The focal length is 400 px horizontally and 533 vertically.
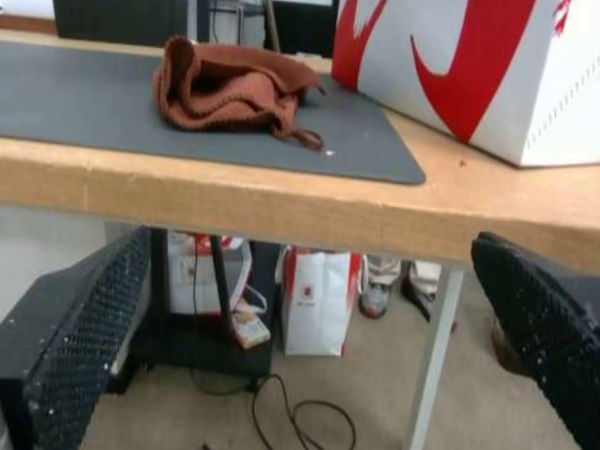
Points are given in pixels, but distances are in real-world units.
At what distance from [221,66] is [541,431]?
135.7 centimetres

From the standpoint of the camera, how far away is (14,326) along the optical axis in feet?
0.236

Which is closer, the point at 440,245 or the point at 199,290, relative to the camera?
the point at 440,245

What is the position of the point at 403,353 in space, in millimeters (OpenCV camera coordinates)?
(377, 352, 1472)

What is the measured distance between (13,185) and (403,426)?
120.0 centimetres

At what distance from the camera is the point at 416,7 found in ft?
1.327

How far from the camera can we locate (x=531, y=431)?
1261mm

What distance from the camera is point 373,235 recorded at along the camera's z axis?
0.257 metres

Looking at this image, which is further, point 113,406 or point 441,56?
point 113,406

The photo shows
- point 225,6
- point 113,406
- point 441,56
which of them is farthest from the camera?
point 225,6

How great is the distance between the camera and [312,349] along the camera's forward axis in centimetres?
140.7

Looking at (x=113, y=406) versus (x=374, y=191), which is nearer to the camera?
(x=374, y=191)

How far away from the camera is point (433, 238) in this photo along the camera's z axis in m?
0.256

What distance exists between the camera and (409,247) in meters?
0.260

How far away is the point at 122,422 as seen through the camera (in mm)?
1089

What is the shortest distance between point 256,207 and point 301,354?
1208mm

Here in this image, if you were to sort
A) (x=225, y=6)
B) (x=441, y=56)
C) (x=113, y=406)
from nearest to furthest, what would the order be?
(x=441, y=56), (x=113, y=406), (x=225, y=6)

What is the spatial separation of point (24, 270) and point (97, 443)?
0.409 m

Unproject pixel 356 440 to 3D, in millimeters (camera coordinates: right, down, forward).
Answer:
(164, 468, 1156)

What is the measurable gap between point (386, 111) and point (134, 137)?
0.278 m

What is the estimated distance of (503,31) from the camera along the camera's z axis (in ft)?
1.069

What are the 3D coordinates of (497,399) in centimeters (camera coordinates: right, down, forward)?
(65.0, 43.5, 134.6)

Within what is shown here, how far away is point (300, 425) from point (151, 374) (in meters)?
0.486
